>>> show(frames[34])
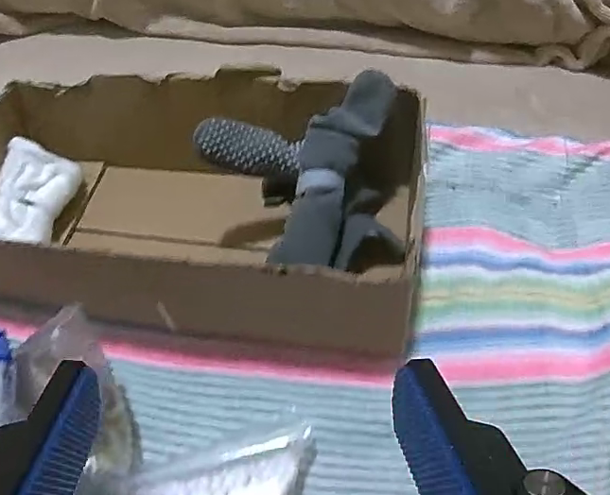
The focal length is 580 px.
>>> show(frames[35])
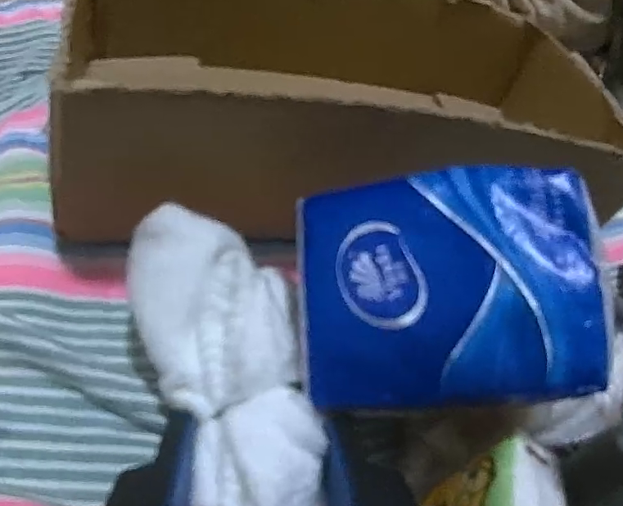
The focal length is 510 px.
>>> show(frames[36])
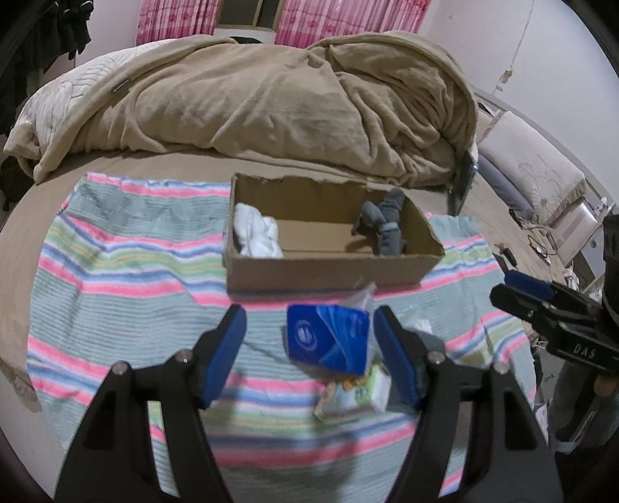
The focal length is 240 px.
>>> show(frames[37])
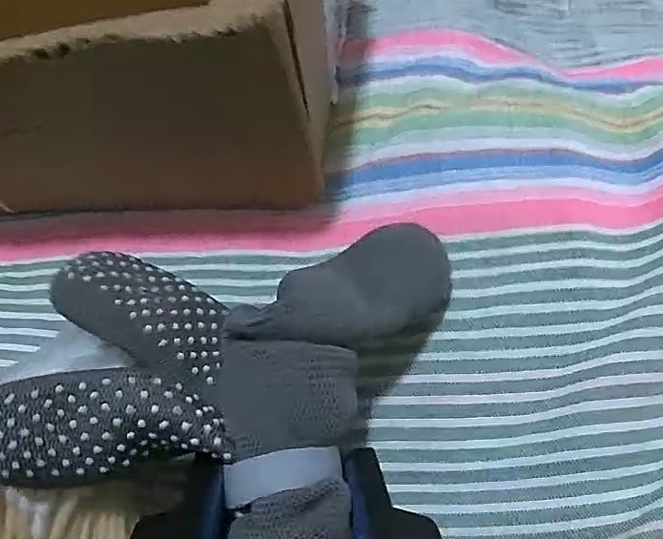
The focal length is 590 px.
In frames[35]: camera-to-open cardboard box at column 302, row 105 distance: 0.13 meters.
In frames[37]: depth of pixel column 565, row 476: 0.12 meters.
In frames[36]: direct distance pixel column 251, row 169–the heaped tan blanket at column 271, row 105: 0.14 meters.
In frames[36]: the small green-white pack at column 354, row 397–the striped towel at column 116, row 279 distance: 0.28 meters.
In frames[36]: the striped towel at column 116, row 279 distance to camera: 0.21 meters.
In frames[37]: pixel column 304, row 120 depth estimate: 0.14 meters.
